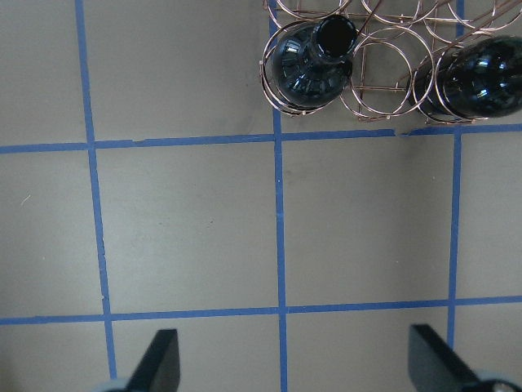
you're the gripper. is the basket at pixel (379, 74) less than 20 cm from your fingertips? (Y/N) N
